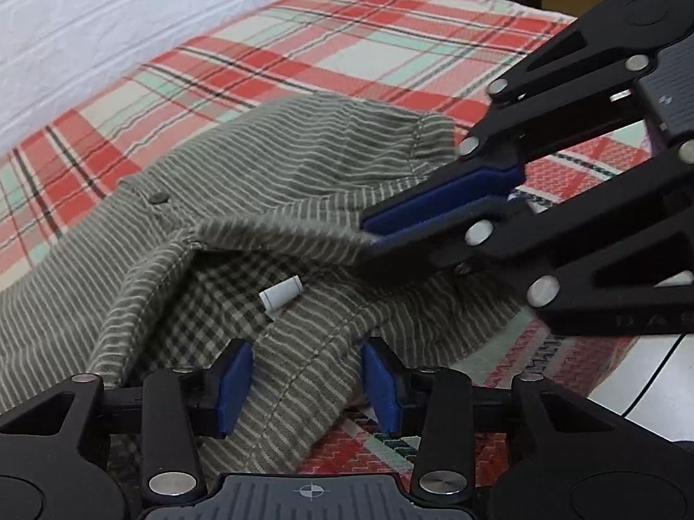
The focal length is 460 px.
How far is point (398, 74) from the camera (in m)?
0.401
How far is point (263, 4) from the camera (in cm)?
69.1
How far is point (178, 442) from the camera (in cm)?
7.3
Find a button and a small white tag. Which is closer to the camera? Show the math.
Button: pixel (159, 196), depth ≈ 23.6 cm
Small white tag: pixel (281, 295), depth ≈ 16.1 cm
Comparison: 16.1 < 23.6
Closer: small white tag
